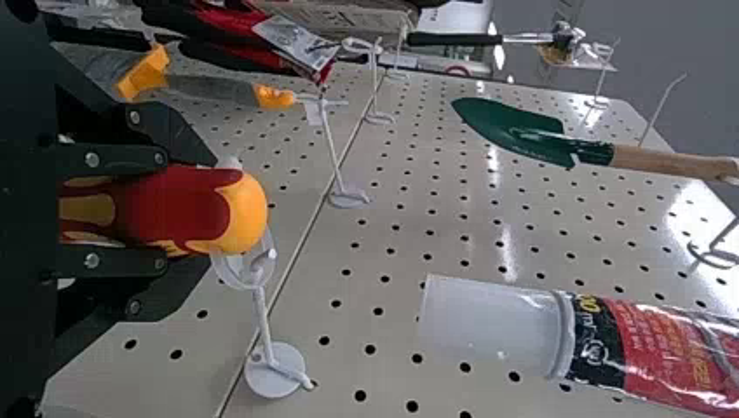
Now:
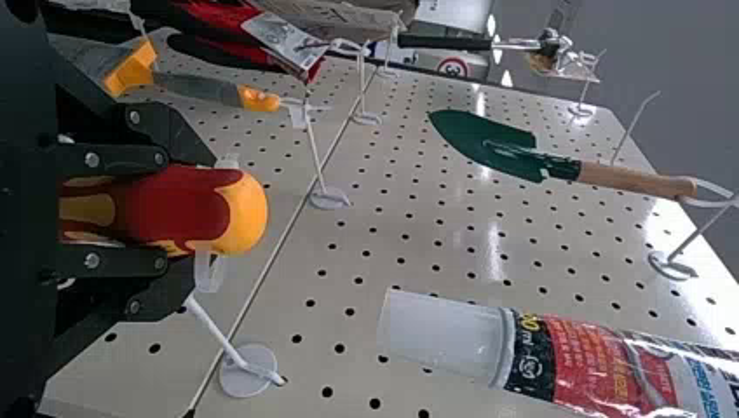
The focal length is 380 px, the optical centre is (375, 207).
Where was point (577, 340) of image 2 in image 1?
[645, 322]
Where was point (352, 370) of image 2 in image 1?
[386, 371]
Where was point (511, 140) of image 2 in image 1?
[537, 126]
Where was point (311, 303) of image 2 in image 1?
[336, 304]
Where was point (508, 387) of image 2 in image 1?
[569, 376]
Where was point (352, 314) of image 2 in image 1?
[381, 313]
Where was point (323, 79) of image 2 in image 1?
[333, 82]
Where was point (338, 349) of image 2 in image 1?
[369, 350]
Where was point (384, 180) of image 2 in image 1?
[403, 177]
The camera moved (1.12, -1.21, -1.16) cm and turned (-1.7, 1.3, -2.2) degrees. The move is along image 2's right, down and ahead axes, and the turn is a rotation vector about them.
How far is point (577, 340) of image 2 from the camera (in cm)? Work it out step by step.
Match in image 1: (645, 322)
Lens distortion: small
Without the rotation = (645, 322) rotated by (1.7, -1.3, 2.2) degrees = (626, 318)
Parallax in x = 626 − 577 = 49 px
Pixels from centre = 626 − 375 = 251 px
Depth = (focal length × move right − pixels from centre × move ahead) / parallax = (380 × 1.12 − 251 × (-1.16)) / 49 = (425.6 − (-291.16)) / 49 = 716.76 / 49 = 14.6 cm
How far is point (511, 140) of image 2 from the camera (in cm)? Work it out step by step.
Match in image 1: (537, 126)
Lens distortion: small
Without the rotation = (537, 126) rotated by (1.7, -1.3, 2.2) degrees = (531, 121)
Parallax in x = 531 − 511 = 20 px
Pixels from centre = 531 − 375 = 156 px
Depth = (focal length × move right − pixels from centre × move ahead) / parallax = (380 × 1.12 − 156 × (-1.16)) / 20 = (425.6 − (-180.96)) / 20 = 606.56 / 20 = 30.3 cm
